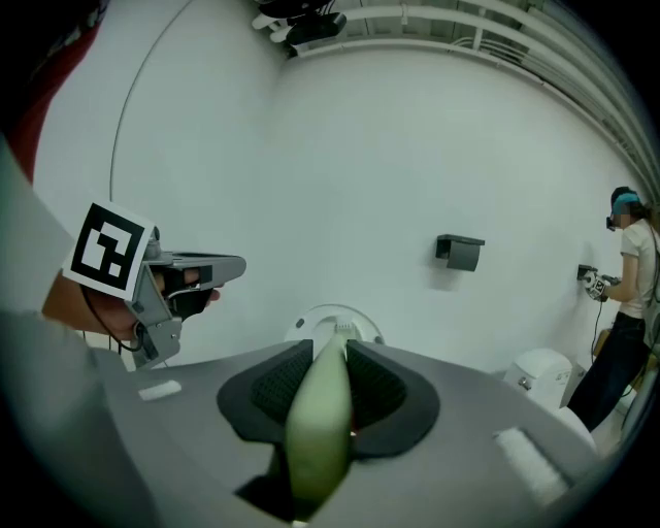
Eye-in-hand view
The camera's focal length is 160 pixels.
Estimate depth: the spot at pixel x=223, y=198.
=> about 70.0 centimeters
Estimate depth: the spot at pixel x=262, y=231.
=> about 87.6 centimeters
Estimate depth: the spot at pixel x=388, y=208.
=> about 65.2 centimeters
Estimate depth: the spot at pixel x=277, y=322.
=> about 89.6 centimeters
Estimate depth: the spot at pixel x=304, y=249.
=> about 79.6 centimeters
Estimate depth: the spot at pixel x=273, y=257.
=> about 86.3 centimeters
